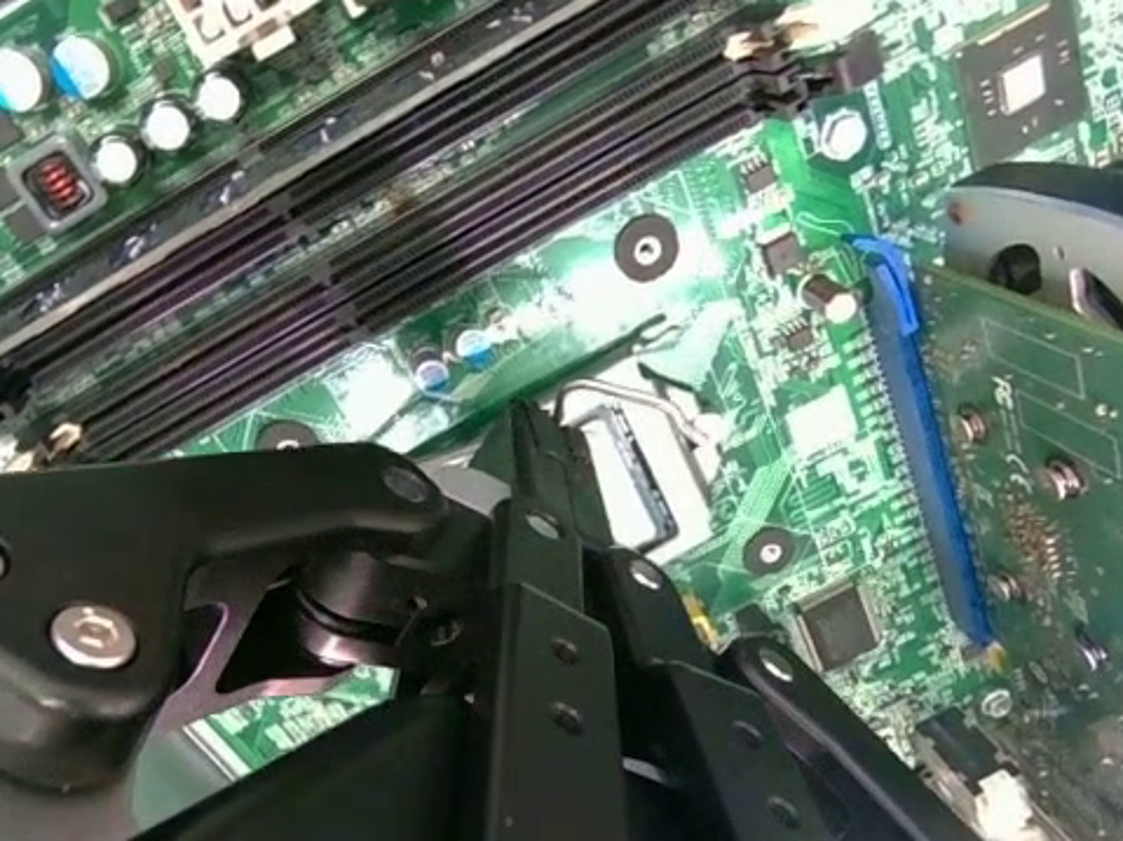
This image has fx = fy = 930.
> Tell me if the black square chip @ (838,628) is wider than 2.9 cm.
no
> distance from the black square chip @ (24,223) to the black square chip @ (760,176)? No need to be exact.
12 cm
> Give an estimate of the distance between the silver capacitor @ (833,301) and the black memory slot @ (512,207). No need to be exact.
6 cm
